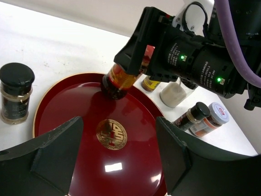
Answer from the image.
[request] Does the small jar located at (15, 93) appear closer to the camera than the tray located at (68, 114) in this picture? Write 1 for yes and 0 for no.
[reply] 1
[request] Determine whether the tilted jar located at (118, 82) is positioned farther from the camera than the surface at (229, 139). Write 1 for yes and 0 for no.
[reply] 0
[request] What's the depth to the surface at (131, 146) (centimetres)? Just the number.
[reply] 37.3
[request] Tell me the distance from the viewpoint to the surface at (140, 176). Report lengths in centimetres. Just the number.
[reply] 34.1
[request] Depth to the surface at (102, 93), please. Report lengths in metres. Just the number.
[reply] 0.423
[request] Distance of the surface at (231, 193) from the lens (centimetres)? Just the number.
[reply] 5.1
